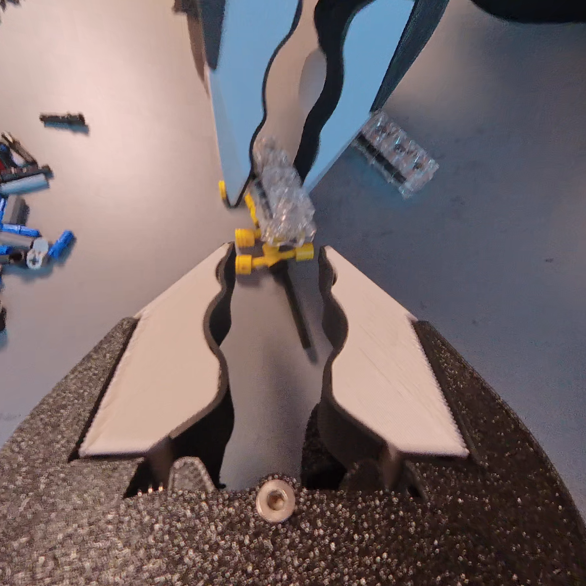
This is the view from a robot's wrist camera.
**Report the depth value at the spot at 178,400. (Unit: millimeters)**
72 millimeters from the camera.

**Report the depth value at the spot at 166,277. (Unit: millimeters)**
179 millimeters from the camera.

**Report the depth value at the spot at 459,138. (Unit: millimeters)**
232 millimeters from the camera.

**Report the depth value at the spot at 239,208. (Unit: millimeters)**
196 millimeters from the camera.

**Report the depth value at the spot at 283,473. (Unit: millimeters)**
160 millimeters from the camera.

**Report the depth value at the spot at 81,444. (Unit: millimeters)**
63 millimeters from the camera.

